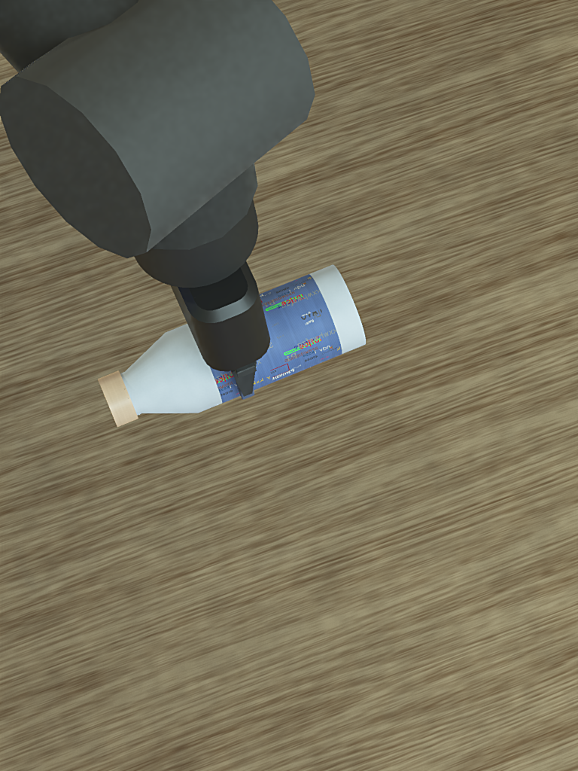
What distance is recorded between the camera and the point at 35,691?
2020 millimetres

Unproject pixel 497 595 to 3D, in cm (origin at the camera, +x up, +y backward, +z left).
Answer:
(-20.4, -207.9, -20.3)

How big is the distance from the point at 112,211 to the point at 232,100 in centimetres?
7.7

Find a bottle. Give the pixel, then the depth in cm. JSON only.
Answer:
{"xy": [297, 343], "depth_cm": 122.2}

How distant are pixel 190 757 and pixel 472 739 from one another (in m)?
0.264

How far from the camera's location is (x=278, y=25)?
1003 mm

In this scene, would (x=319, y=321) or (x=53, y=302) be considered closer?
(x=319, y=321)

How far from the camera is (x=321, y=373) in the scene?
2215 millimetres

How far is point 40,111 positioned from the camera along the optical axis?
99.2cm

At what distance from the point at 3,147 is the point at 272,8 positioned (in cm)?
140.6

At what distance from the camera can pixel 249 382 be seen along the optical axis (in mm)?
1200

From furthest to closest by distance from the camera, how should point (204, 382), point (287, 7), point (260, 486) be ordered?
point (287, 7), point (260, 486), point (204, 382)

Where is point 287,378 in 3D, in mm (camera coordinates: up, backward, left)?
(7, -2212, 1)

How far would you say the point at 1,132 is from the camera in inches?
93.86

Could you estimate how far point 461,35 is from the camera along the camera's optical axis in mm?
2467

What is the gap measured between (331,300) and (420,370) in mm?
1002

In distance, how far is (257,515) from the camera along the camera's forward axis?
83.65 inches

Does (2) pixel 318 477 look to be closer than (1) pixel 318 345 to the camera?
No
